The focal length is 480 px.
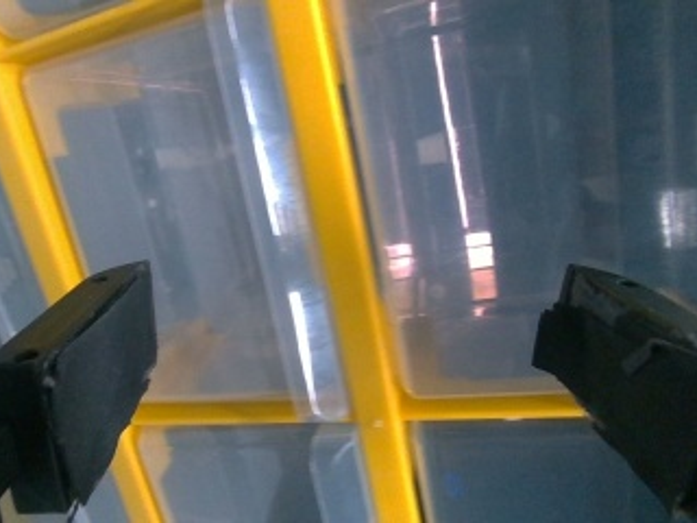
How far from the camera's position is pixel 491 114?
0.384 feet

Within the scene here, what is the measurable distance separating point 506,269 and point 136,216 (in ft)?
0.347

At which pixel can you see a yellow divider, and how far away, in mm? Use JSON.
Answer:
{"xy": [332, 219], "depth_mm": 119}

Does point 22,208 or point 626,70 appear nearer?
point 626,70

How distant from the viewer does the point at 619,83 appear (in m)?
0.112

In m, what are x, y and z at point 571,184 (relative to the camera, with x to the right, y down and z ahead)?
(0.054, -0.019, 0.120)

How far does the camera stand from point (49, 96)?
13.0 cm

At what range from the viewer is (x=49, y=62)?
0.127 meters

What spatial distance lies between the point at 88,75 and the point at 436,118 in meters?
0.096

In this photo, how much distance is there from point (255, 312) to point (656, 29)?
117 millimetres

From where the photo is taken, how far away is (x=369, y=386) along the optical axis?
132 mm

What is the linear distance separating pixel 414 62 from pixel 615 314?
0.232 feet

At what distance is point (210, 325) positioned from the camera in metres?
0.142

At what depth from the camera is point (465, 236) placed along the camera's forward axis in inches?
4.95

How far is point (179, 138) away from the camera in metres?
0.125

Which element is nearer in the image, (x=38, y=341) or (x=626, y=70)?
(x=38, y=341)

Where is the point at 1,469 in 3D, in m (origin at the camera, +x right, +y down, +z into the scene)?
(-0.045, 0.027, 0.057)

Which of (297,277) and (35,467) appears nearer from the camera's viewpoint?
(35,467)
